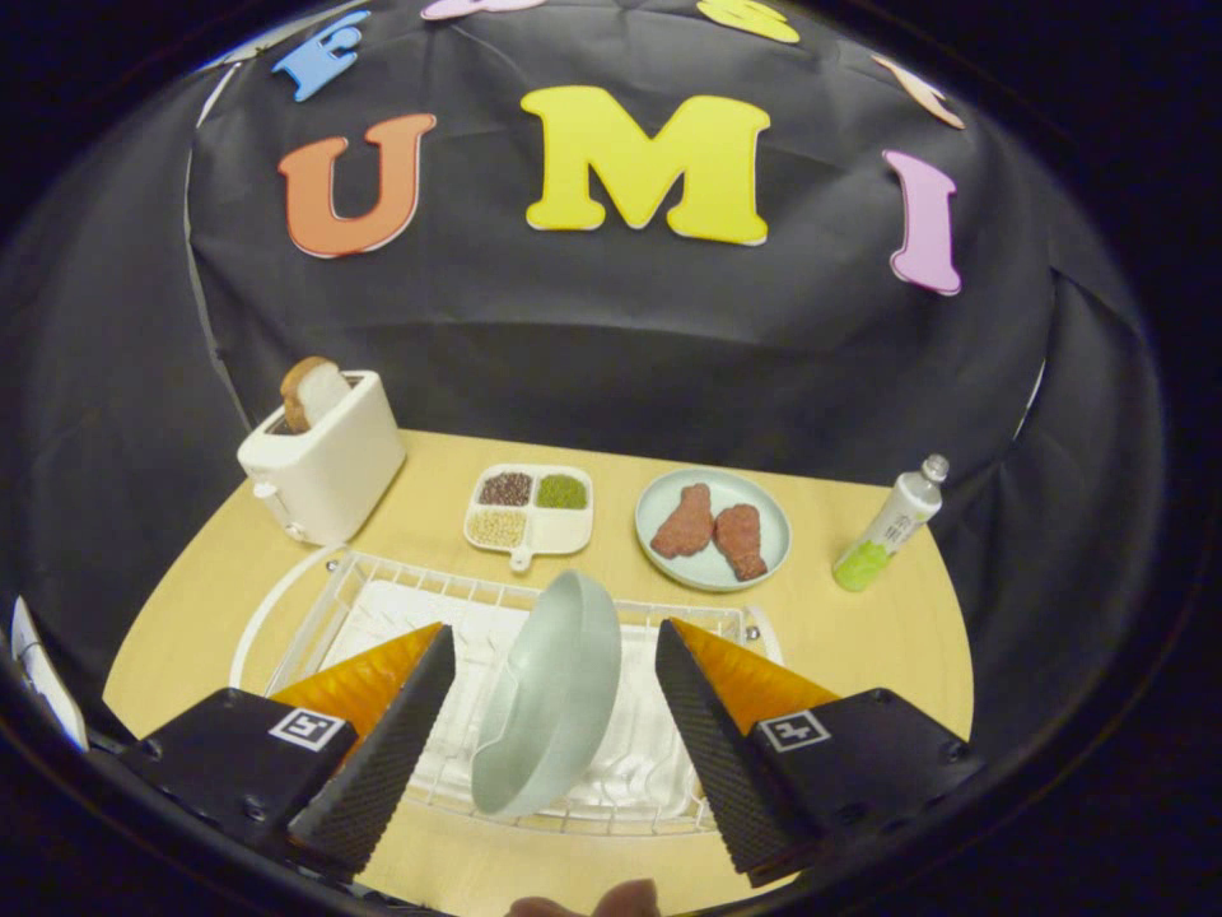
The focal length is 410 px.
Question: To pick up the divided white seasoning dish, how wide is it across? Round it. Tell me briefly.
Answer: It measures about 6 inches.

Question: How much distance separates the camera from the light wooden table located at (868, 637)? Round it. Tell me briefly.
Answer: Approximately 14 inches.

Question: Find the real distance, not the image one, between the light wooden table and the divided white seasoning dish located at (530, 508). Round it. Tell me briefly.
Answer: I get 19 inches.

